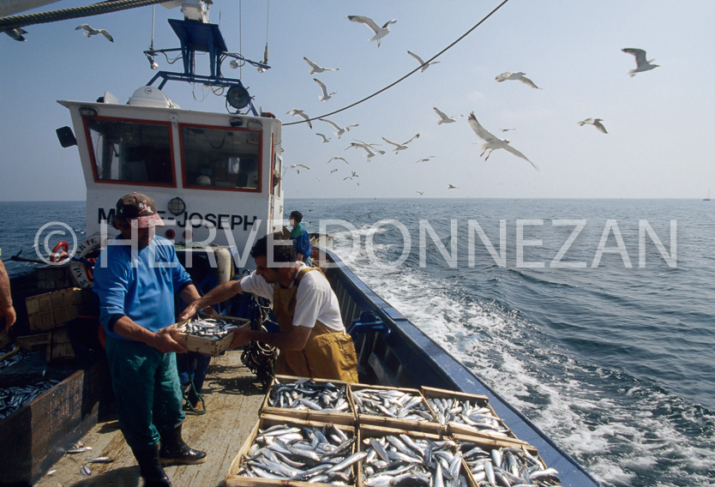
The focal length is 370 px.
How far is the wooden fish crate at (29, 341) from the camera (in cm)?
425.0
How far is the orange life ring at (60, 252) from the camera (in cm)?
528.1
